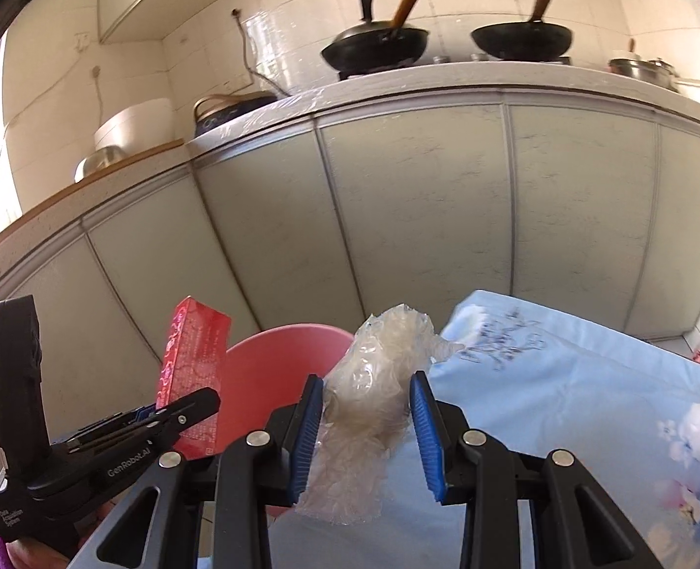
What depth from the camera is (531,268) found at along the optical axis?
632 mm

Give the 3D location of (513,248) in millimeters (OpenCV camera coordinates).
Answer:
(374, -89, 620)

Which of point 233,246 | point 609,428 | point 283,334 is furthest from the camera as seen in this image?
point 233,246

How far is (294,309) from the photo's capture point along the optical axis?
2.968 ft

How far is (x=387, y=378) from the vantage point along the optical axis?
0.12 meters

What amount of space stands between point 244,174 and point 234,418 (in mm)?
587

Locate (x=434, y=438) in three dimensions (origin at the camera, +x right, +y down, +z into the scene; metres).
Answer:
(0.023, 0.042, 0.072)

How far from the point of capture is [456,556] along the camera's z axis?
0.12 meters

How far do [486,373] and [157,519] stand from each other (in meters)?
0.26

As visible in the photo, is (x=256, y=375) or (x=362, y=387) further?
(x=256, y=375)

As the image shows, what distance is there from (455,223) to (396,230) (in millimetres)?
136

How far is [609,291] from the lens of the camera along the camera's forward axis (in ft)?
1.91

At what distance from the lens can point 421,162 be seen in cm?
58.1

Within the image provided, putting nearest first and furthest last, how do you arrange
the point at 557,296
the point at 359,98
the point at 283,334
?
the point at 283,334
the point at 359,98
the point at 557,296

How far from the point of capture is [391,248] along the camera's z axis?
2.333 feet

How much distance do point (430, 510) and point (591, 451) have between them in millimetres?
134

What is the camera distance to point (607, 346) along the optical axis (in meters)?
0.21

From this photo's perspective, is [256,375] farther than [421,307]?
No

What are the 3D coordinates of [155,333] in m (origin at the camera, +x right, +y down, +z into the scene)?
(-0.459, 0.106, 0.599)

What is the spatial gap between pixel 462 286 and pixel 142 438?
0.72 m

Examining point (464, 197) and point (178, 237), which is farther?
point (178, 237)

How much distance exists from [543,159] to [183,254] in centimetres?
87.1

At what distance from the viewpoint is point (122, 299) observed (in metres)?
0.52
